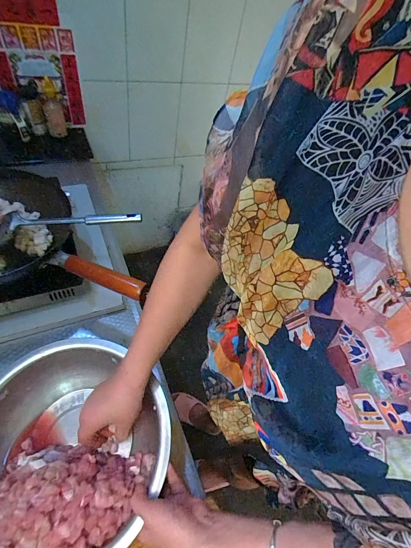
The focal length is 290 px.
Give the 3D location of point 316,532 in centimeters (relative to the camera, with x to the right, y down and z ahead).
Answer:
(10.9, 25.5, 28.7)

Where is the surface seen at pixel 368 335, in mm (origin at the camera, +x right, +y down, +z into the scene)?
(99, 38, 177)

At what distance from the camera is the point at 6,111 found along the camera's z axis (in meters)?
0.843

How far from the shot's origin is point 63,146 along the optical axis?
3.424 feet

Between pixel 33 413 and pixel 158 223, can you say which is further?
pixel 158 223

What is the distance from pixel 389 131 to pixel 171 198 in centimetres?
142.9

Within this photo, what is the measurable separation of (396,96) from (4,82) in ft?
3.629

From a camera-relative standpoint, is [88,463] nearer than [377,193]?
No

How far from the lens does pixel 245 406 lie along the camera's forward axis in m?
0.348

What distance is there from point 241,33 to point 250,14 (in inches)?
2.59

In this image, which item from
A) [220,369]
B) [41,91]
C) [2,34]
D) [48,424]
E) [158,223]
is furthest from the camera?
[158,223]

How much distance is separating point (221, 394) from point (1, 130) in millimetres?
1053

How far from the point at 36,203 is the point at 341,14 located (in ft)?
2.411

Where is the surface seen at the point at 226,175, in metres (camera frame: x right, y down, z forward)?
(0.019, -0.090, 0.268)

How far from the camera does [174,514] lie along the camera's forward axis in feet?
1.128

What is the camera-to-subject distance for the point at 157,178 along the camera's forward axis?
1379mm

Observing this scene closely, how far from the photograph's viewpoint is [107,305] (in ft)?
2.079

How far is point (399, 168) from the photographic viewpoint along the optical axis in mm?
157

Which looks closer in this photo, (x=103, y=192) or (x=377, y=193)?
(x=377, y=193)

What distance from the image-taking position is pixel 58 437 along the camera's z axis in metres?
0.480

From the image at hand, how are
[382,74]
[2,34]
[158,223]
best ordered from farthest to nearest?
[158,223], [2,34], [382,74]

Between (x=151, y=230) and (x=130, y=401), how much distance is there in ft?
4.272

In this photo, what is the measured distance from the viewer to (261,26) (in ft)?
3.679
